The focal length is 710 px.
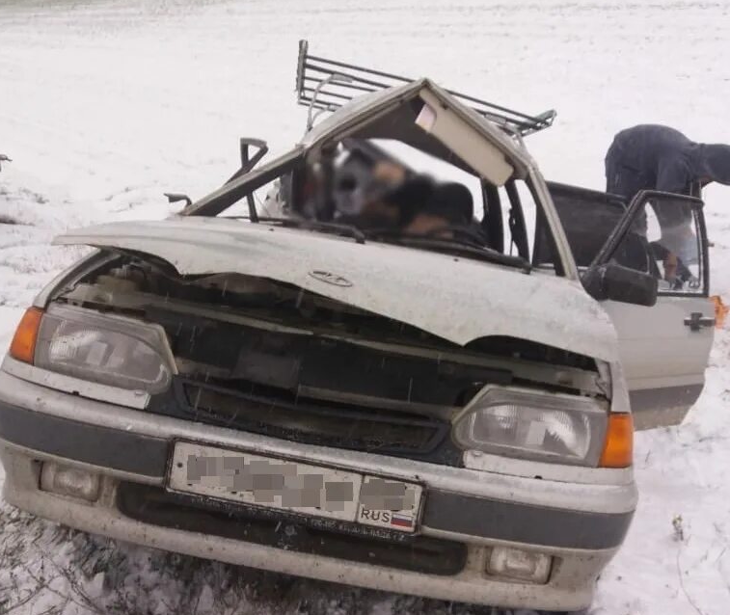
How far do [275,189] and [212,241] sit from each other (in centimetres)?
116

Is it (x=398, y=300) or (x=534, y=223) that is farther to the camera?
(x=534, y=223)

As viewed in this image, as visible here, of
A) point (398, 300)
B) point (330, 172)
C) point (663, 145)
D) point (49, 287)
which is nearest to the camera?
point (398, 300)

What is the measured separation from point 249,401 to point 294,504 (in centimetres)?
32

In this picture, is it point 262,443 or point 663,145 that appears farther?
point 663,145

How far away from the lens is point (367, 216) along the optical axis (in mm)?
3030

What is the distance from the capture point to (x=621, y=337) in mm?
3232

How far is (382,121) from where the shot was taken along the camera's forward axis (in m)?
3.25

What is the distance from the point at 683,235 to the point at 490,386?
7.27 ft

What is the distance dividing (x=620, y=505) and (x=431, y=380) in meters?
0.64

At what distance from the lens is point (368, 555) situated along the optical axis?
6.39 ft

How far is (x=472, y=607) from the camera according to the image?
2.41 m

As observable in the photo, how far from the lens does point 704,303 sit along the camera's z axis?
11.6 ft

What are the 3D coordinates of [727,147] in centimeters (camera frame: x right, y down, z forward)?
(264, -116, 516)

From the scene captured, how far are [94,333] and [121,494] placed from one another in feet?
1.55

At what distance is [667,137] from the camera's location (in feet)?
18.3

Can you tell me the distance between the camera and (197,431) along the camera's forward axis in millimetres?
1887

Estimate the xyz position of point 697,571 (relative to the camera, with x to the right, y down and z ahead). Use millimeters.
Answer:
(1347, 1068, 2861)

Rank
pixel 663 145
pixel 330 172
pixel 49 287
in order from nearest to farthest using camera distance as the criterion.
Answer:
pixel 49 287, pixel 330 172, pixel 663 145

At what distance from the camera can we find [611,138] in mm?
13521

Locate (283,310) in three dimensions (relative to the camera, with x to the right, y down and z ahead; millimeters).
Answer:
(-274, 11, 2356)

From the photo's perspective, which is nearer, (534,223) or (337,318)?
(337,318)

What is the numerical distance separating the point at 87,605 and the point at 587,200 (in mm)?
3246
